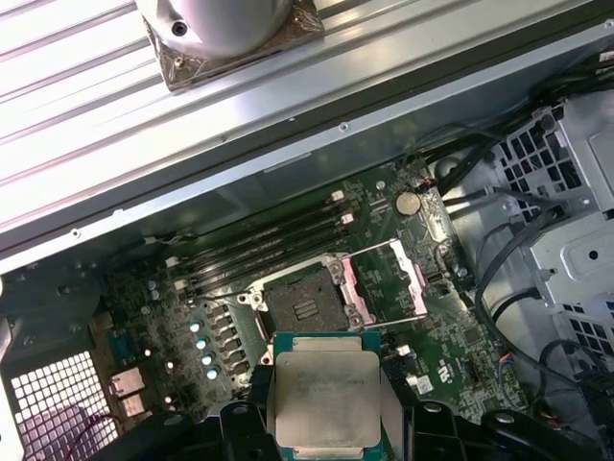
Prompt: Range to the spot at pixel x=347, y=157?
Response: 26.9cm.

Prompt: Which of the cover at x=389, y=280 or the cpu at x=326, y=394 is the shorter distance from the camera?
Response: The cpu.

Prompt: Estimate the distance that separates the socket at x=302, y=305 and the cpu at x=326, y=394.
Response: 16.8cm.

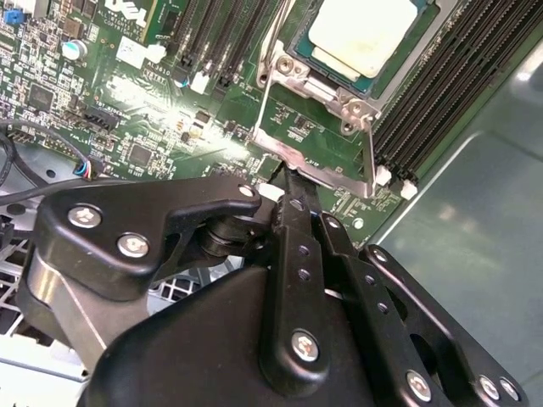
Prompt: Range to the spot at pixel x=111, y=12?
Response: 16.2cm.

Prompt: Which of the spot at pixel x=454, y=186 or the spot at pixel x=181, y=30 is the shorter distance from the camera?
Response: The spot at pixel x=181, y=30.

Prompt: Estimate the distance that separates the spot at pixel x=454, y=186 and the spot at pixel x=321, y=308.
Response: 15.5cm.

